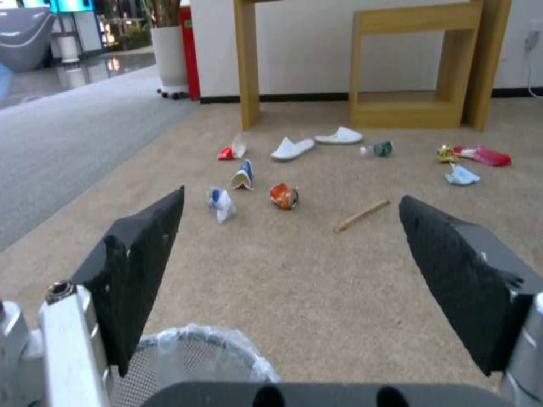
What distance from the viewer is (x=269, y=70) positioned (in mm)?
2127

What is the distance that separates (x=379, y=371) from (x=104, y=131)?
6.648 ft

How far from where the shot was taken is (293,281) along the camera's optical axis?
2.341ft

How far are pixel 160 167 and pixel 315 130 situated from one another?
0.87 metres

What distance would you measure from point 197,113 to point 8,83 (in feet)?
12.32

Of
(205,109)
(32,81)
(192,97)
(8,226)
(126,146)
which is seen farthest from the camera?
(32,81)

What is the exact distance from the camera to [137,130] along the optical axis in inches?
72.57

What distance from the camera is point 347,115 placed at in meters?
1.79

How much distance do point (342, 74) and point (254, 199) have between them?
4.473ft

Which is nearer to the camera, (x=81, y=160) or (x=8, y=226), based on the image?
(x=8, y=226)

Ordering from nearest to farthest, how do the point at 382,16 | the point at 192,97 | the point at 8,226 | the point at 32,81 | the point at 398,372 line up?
the point at 398,372
the point at 8,226
the point at 382,16
the point at 192,97
the point at 32,81

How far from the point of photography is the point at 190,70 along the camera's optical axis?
7.638 ft

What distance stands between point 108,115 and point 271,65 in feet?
4.53

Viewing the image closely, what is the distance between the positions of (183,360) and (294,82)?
2.04 meters

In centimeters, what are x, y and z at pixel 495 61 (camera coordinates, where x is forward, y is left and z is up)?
(133.0, -108.9, 53.5)

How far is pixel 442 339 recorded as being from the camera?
0.56 metres

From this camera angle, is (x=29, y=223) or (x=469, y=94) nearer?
(x=29, y=223)

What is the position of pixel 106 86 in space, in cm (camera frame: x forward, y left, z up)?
(334.8, 210.0, 112.9)

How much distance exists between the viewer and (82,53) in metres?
6.34

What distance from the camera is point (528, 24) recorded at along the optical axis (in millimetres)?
1757

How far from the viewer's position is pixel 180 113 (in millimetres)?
2110

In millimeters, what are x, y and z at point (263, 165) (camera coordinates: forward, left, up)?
(1270, 49, 144)

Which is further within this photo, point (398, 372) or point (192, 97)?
point (192, 97)
